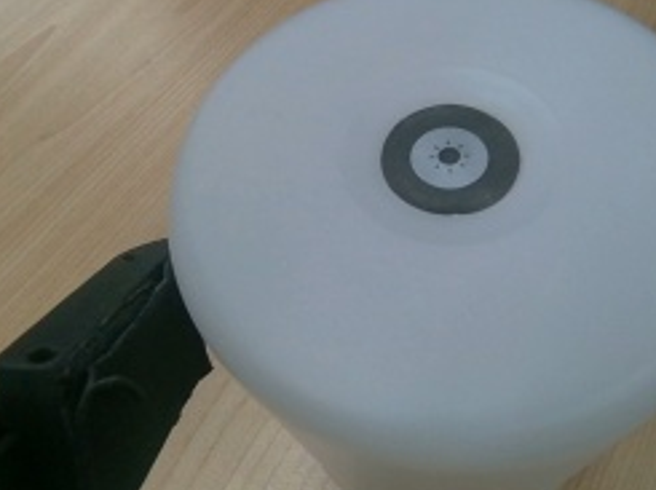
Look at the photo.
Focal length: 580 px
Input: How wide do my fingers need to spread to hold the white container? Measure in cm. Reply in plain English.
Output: Probably around 6.9 centimeters.
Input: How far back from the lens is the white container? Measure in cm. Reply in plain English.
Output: Its depth is about 6.5 centimeters.
